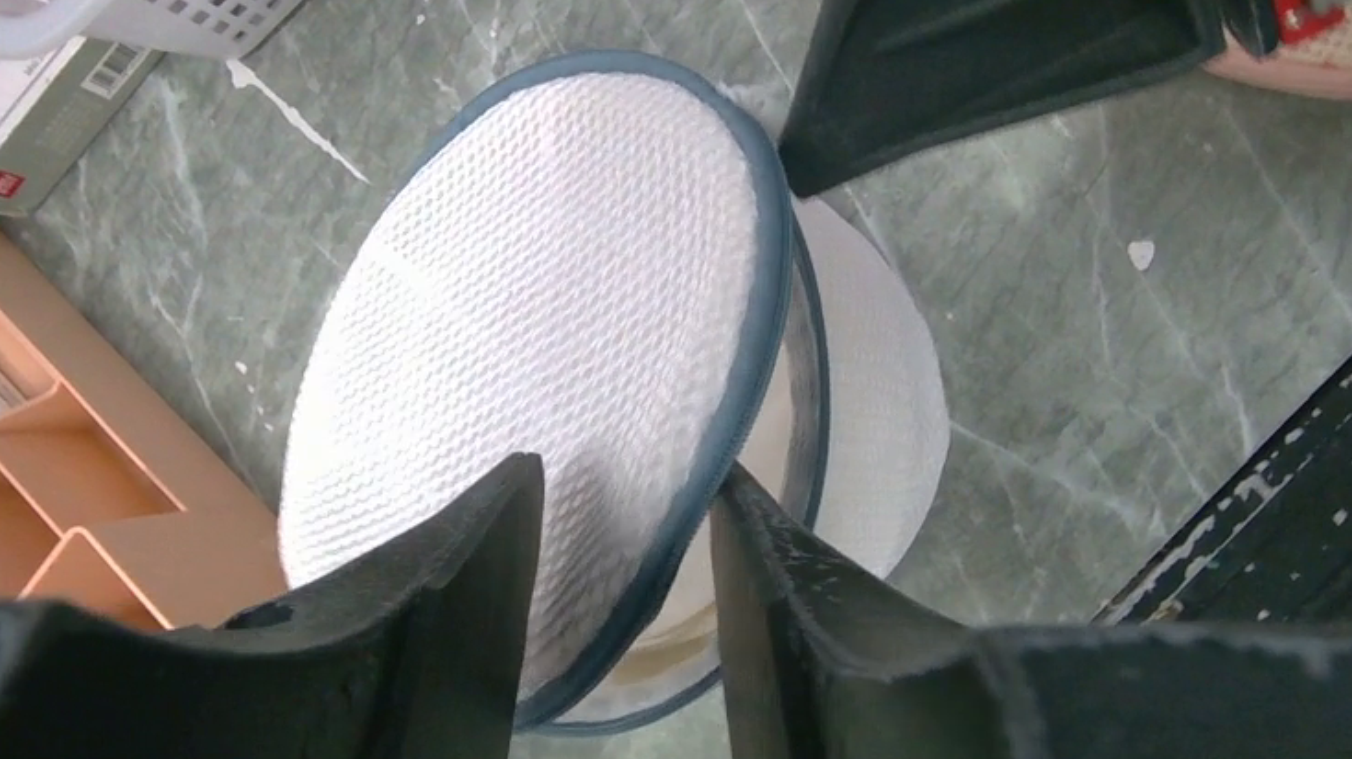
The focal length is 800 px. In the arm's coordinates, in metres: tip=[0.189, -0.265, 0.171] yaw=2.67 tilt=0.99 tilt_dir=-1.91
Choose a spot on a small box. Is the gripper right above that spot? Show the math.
Small box: pixel (2, 118)
Where the gripper would land: (625, 469)
Offset right in the image ≈ -0.315 m
Offset up in the image ≈ 0.145 m
Image right, in the arm's axes = (cos(yaw), sin(yaw)) = (cos(2.67), sin(2.67)) = (-0.891, 0.454)
Image up, in the arm's axes = (-sin(yaw), cos(yaw)) = (-0.454, -0.891)
Move = offset right × image right + offset up × image up = -0.315 × (-0.891, 0.454) + 0.145 × (-0.454, -0.891) = (0.215, -0.272) m
New position = tip + move = (0.189, -0.265) + (0.215, -0.272) = (0.404, -0.537) m
Distance to move = √(0.215² + (-0.272)²) = 0.347 m
Lined up (within 0.02 m)? 0.347 ≥ 0.02, so no
